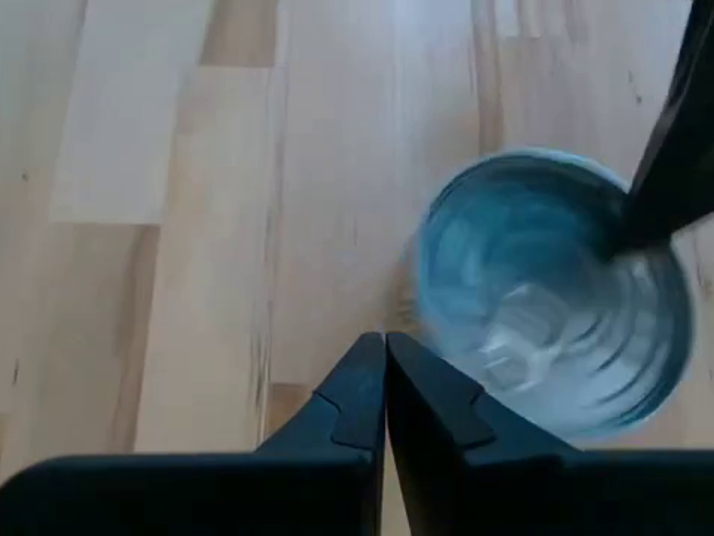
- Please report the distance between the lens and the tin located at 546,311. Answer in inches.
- It's about 6.2 inches away.
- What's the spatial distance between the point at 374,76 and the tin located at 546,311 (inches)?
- It's about 4.5 inches.
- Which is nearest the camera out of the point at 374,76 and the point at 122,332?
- I'd say the point at 122,332.
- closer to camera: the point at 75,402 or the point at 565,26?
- The point at 75,402, it seems.
